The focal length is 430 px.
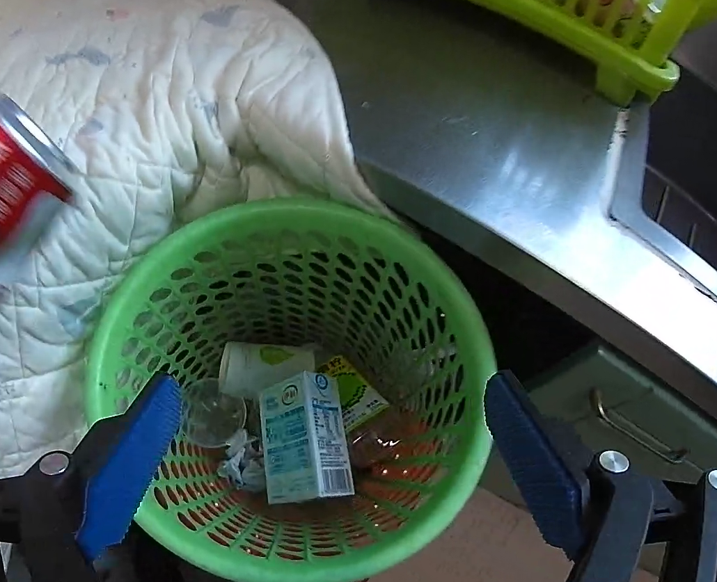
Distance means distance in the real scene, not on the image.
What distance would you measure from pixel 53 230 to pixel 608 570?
0.956 ft

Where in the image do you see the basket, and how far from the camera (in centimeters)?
(303, 220), 32.0 centimeters

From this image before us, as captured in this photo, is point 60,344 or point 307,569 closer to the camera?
point 307,569

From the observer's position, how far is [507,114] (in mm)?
300

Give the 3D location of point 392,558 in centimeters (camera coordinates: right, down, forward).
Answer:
(2.2, 15.6, 21.3)

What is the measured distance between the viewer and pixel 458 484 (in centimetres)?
23.7

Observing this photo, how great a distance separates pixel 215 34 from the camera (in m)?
0.300

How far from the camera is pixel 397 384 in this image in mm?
409

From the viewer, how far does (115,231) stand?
0.248 m

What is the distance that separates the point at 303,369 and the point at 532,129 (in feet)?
0.975

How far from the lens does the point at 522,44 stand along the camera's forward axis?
14.03 inches

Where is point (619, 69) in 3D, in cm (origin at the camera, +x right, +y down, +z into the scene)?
(23.1, -18.5, 28.3)

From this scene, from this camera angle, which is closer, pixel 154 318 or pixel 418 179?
pixel 418 179

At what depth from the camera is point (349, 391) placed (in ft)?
1.298

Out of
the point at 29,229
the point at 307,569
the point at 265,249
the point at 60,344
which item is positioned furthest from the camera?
the point at 265,249

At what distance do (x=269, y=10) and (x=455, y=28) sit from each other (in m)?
0.182

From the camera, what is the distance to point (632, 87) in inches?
12.19

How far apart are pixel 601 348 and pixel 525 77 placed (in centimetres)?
23.9
